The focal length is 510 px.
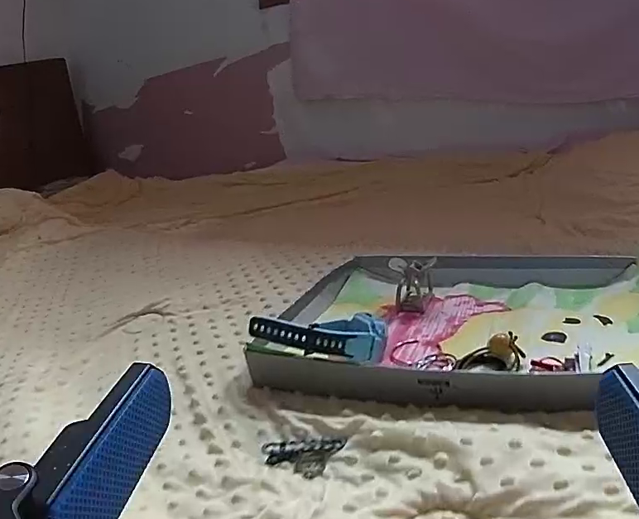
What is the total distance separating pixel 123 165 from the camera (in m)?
1.81

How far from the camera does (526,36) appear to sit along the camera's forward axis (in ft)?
3.54

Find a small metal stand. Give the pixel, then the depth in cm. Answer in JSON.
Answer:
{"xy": [413, 285], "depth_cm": 56.8}

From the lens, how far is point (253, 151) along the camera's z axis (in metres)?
1.54

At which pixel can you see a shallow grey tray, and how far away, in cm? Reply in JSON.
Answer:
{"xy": [457, 391], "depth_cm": 34.3}

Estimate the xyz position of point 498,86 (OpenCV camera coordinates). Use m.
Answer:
(0.439, -0.427, 1.154)

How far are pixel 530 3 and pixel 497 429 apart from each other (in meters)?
1.11

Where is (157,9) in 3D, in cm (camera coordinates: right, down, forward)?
(-56.6, -82.2, 150.7)

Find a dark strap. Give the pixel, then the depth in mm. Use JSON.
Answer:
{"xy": [325, 338], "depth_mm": 397}

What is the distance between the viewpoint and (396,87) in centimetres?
126.8

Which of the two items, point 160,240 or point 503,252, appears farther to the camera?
point 160,240

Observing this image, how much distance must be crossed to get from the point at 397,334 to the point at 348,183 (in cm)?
83.2

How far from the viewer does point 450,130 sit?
1257 millimetres

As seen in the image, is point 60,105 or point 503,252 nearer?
point 503,252

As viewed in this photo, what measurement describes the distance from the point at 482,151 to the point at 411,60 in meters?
0.30

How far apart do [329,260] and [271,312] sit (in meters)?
0.16

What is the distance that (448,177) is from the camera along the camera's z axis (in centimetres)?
118.2

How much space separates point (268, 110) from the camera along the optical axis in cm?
147.2

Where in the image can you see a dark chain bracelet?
(303, 453)

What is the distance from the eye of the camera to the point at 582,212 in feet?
2.65

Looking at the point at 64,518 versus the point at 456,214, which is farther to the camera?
the point at 456,214
